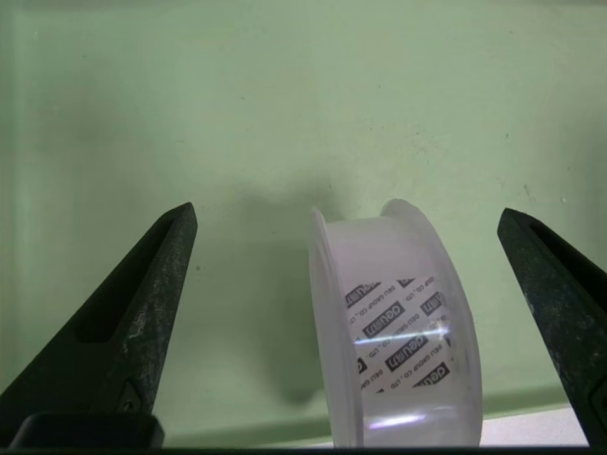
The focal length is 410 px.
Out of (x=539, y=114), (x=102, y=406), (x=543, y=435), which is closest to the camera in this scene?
(x=102, y=406)

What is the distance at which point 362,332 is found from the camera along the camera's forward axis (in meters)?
0.111

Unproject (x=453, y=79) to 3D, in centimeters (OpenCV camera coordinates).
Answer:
(8.7, -8.5, 23.2)

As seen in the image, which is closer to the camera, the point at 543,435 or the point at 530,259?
the point at 530,259

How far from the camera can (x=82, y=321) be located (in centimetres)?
7.9

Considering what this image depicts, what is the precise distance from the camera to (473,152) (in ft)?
0.747

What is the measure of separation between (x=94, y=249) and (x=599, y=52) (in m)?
0.311

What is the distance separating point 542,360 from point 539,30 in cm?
19.4

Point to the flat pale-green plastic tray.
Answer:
(102, 126)

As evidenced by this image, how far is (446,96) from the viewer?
0.230m

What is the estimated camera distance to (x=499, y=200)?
0.741ft

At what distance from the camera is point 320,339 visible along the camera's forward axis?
0.190 meters

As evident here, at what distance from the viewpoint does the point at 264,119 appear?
0.720ft

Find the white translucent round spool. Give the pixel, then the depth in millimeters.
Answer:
(396,328), 112 millimeters

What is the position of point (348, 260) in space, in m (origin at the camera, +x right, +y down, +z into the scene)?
(0.014, 0.010, 0.123)

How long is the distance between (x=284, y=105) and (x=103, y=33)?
0.102m

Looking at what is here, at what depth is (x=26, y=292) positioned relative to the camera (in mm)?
199

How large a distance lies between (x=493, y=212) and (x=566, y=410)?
0.378 ft

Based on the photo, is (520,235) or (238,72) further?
(238,72)
